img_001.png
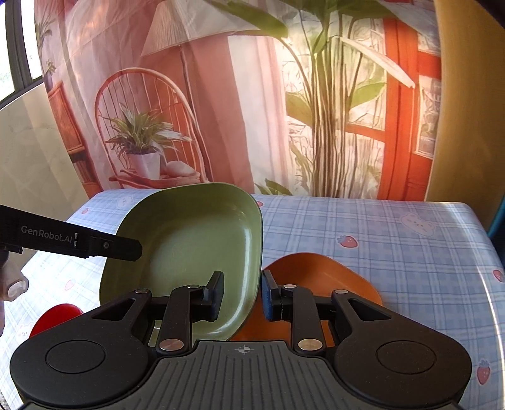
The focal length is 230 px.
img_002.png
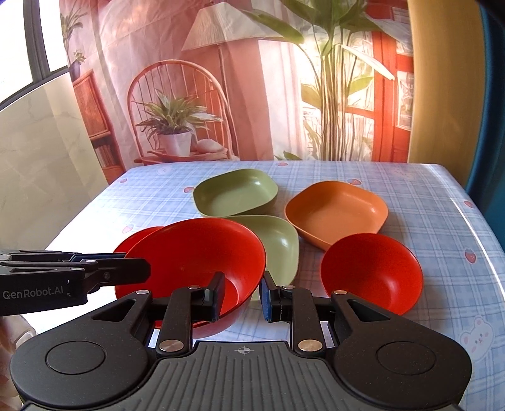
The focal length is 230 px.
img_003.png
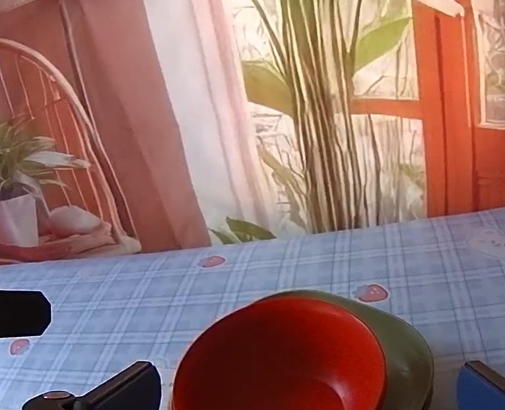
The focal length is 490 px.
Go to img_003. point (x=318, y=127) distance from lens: 54.9 centimeters
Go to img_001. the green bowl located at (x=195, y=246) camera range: 17.6 centimeters
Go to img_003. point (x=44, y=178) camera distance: 67.2 centimeters
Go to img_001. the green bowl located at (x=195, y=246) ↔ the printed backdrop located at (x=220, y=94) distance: 38.2 centimeters
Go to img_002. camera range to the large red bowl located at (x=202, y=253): 19.7 centimeters
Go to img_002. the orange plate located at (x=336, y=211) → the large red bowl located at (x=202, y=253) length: 26.3 centimeters
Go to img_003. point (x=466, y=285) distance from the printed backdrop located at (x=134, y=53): 43.5 centimeters
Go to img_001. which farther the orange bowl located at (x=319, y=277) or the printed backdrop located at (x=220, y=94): the printed backdrop
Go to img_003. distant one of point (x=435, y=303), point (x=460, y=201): point (x=460, y=201)
